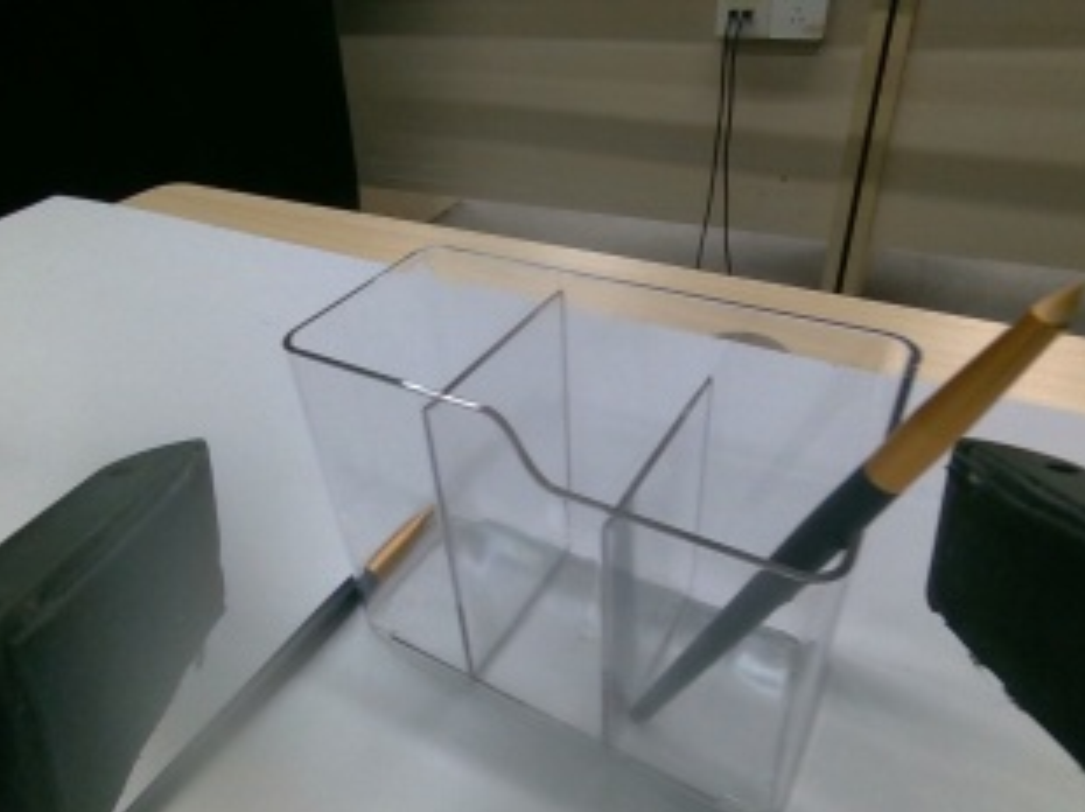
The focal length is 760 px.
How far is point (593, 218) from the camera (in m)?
1.640
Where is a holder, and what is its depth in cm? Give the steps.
Location: (614, 425)
Opposite edges: (503, 690), (622, 280)
Size in pixels = √((622 − 503)² + (690 − 280)²) = 427 px
Actual size ≈ 11.2 cm
Distance from the camera = focal length × actual size ÷ size in pixels = 760 × 11.2 ÷ 427 = 19.9 cm
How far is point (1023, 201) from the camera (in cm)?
122.0
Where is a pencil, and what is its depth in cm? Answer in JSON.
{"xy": [964, 397], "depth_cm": 11.0}
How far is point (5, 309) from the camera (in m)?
0.440
